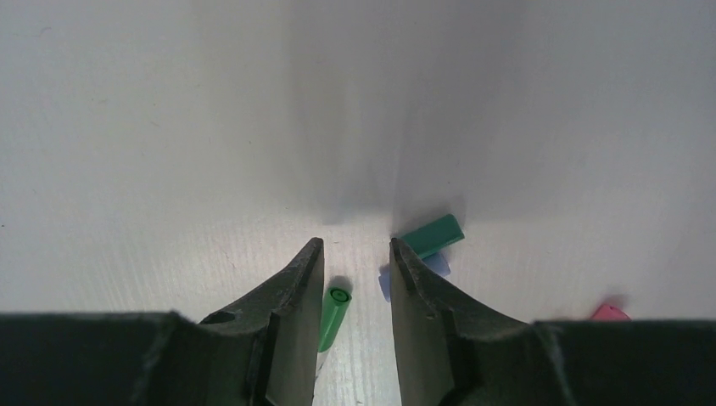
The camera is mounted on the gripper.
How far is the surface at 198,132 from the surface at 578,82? 14.7 cm
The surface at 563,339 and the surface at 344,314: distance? 14.7 cm
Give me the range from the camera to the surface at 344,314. 17.2 cm
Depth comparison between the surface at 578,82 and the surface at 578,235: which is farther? the surface at 578,235
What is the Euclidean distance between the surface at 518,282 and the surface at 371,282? 6.7 cm
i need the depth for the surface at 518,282 16.5 cm
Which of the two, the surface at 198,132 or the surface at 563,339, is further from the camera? the surface at 198,132
